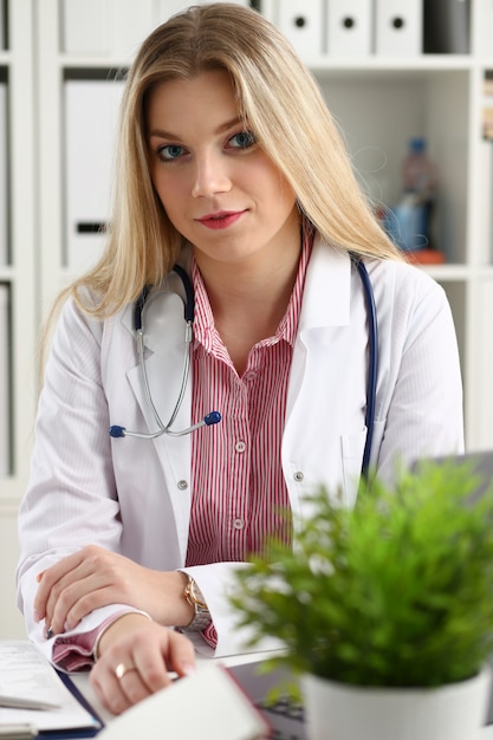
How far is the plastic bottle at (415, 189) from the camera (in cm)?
253.1
